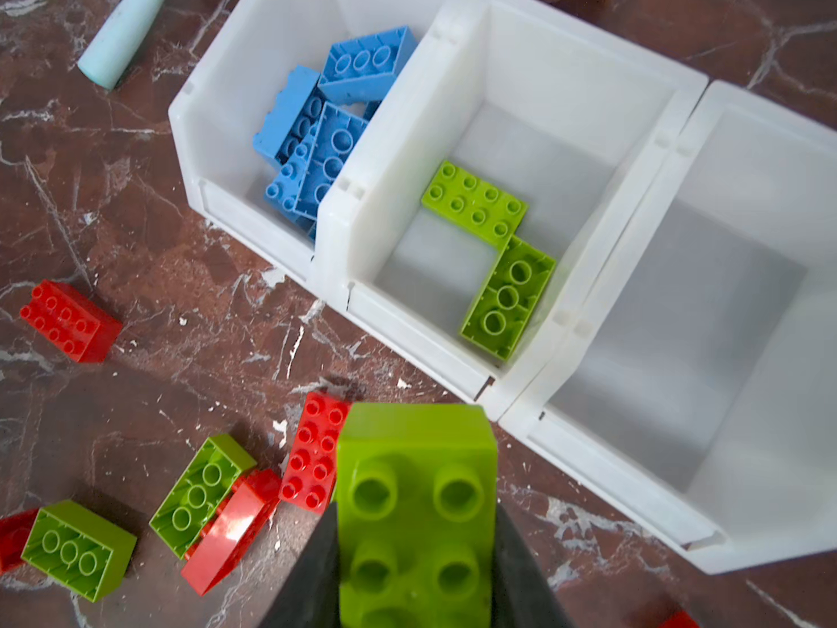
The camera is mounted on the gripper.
In a nearest-first ordering of the lime green lego at pixel 414,493 and the blue brick at pixel 365,61 by distance from the camera, would placing the blue brick at pixel 365,61 second be correct or wrong? correct
Suppose the image is mirrored so that its left and right trade places. Is the green brick at pixel 78,548 then on the right or left side? right
If the image were flipped top-to-bottom, would the lime green lego at pixel 414,493 lie to the right or left of the green brick at pixel 78,548? right
Were the photo printed and hung upside down on a wall, which of the blue brick at pixel 365,61 or the lime green lego at pixel 414,493 would be seen nearer the floor? the blue brick
